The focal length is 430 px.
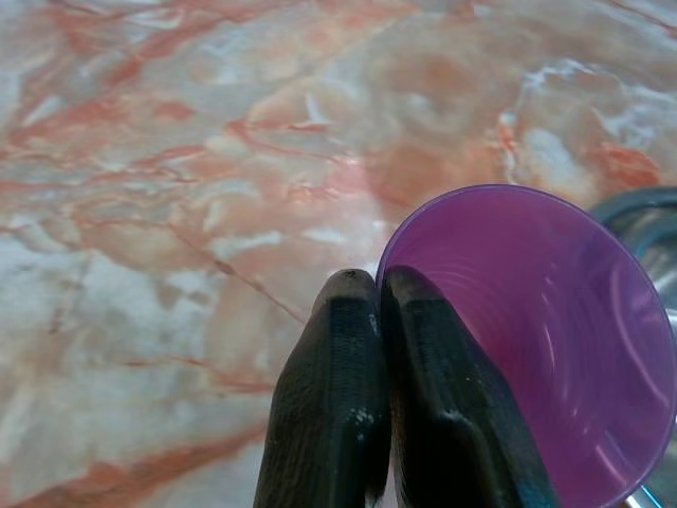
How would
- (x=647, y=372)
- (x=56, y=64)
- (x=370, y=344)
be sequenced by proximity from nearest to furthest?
1. (x=370, y=344)
2. (x=647, y=372)
3. (x=56, y=64)

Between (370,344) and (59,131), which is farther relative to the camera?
(59,131)

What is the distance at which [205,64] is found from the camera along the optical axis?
1.022 feet

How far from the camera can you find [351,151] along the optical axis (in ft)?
0.888

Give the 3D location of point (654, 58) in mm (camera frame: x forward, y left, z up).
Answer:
(355, -259, 161)

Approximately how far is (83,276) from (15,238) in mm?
47

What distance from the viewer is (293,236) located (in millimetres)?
232

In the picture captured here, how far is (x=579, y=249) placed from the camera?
0.115m

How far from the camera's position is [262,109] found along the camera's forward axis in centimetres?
28.8

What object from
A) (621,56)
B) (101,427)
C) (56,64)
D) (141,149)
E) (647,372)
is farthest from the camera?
(621,56)

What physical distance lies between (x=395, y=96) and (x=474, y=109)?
5.7 centimetres

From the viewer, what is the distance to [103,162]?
25.3 cm

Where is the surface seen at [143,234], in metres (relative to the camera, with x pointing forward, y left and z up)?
(0.227, 0.105, 0.009)

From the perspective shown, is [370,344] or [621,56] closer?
[370,344]

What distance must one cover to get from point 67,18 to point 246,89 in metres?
0.167

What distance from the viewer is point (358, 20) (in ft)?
1.166

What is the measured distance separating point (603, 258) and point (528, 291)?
2.9cm

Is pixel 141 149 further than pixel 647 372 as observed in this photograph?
Yes

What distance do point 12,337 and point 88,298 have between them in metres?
0.034

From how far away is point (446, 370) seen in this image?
61 millimetres

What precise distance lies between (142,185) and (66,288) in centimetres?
7.0

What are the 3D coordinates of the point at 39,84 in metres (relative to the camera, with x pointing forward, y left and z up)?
(0.290, 0.205, 0.114)

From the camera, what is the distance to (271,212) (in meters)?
0.240
